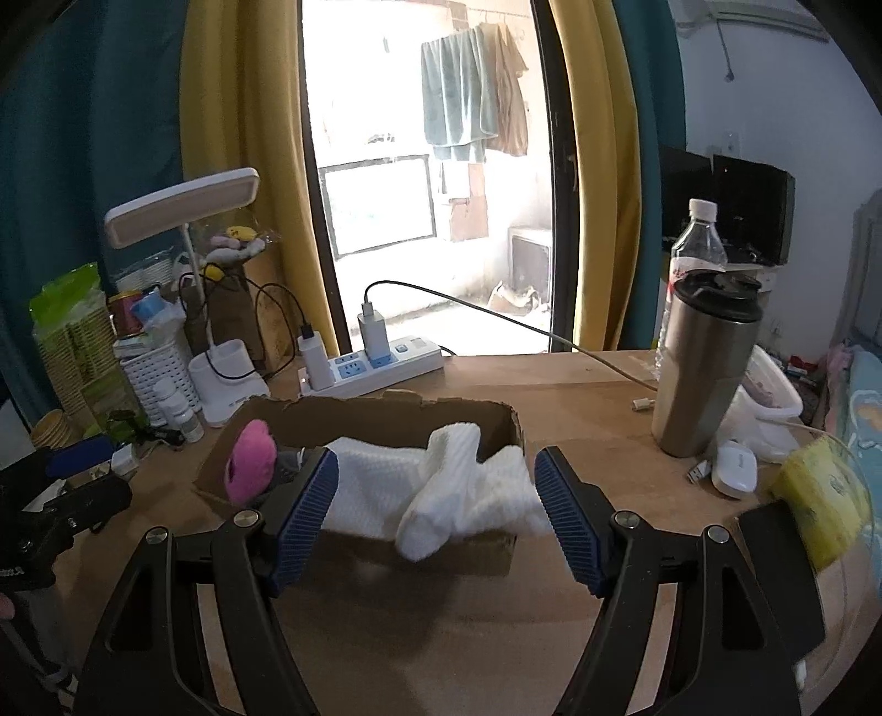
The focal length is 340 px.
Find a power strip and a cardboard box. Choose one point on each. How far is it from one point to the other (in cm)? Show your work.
Power strip: at (414, 356), depth ~ 43.8 cm
Cardboard box: at (399, 418), depth ~ 29.1 cm
Offset across the image ~ 5.6 cm
Depth offset = 43.8 - 29.1 = 14.7 cm
Straight-line distance = sqrt(offset across the image**2 + depth offset**2) = sqrt(5.6**2 + 14.7**2) = 15.7 cm
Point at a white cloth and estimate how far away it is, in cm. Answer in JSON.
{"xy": [418, 498], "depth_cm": 15.9}
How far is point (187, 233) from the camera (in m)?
0.26
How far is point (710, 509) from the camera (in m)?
0.20
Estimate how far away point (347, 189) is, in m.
1.77
